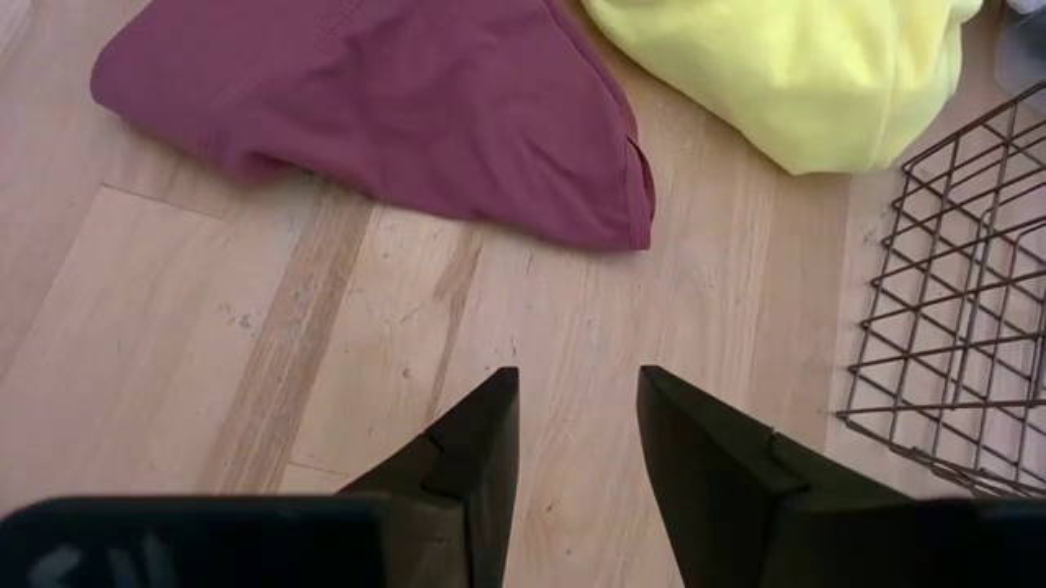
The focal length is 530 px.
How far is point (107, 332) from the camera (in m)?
0.185
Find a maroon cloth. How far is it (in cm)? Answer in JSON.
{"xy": [442, 100], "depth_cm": 21.2}
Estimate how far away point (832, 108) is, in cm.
23.7
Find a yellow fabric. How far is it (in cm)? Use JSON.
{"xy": [826, 74], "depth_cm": 22.9}
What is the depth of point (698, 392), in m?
0.090
